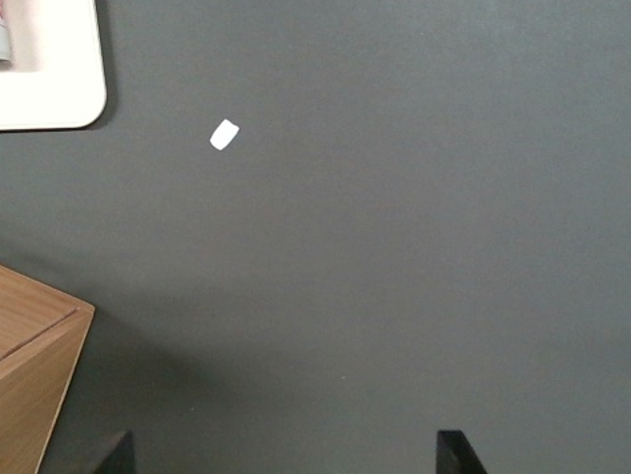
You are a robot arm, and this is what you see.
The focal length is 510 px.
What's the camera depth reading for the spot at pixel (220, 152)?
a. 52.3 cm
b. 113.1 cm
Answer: a. 52.3 cm
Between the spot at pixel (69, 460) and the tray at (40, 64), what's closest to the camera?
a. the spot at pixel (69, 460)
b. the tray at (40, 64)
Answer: b. the tray at (40, 64)
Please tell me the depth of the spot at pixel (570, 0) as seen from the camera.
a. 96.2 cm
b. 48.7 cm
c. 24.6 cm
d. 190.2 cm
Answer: b. 48.7 cm
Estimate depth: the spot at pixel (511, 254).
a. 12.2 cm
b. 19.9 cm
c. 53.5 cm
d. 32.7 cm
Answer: c. 53.5 cm
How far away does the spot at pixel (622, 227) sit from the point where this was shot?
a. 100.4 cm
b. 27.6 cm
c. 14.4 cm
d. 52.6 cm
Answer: d. 52.6 cm
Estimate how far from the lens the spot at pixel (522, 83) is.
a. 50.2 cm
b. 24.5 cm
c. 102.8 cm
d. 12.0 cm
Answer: a. 50.2 cm
